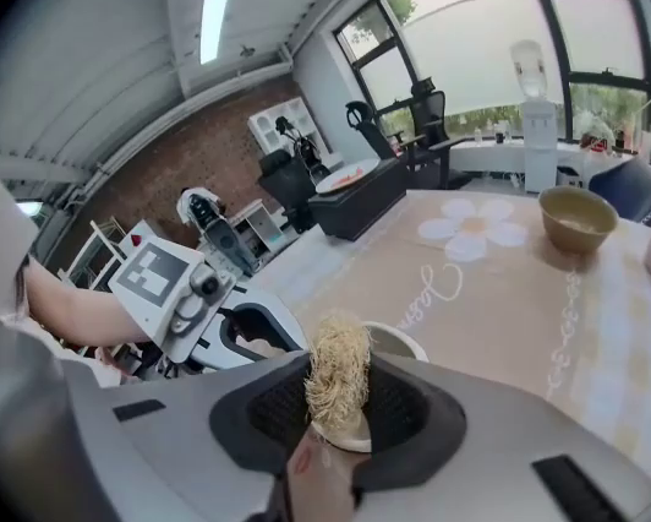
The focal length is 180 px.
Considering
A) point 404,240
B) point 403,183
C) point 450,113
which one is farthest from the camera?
point 450,113

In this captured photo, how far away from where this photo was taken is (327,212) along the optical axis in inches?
15.33

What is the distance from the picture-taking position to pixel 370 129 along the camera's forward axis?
98.3 cm

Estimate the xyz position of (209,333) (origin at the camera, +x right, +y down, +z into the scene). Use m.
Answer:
(-0.108, 0.067, 0.153)

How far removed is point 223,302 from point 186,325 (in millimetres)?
43

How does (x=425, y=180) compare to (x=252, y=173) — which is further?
(x=252, y=173)

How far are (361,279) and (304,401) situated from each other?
0.220 metres

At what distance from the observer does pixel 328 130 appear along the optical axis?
9.863 feet

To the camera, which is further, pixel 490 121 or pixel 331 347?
pixel 490 121

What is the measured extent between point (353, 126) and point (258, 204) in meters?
1.986

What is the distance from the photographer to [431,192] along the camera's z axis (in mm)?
382

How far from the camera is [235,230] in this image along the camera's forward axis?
8.333 feet

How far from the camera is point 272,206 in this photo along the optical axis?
124.30 inches

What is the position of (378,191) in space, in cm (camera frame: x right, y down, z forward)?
(11.6, -15.3, 38.2)

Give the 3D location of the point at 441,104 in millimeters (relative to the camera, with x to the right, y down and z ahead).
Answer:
(1132, -1593, 1320)

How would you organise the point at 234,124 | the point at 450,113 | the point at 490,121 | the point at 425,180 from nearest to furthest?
1. the point at 425,180
2. the point at 490,121
3. the point at 450,113
4. the point at 234,124

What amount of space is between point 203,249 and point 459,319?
10.066ft

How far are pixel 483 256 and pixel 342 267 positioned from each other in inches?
9.05

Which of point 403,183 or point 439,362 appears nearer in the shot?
point 439,362

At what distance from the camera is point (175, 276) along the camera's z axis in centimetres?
14.6

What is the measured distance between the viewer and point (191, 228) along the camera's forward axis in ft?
8.607

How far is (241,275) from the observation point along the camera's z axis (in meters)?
2.803

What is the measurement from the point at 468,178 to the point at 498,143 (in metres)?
1.060
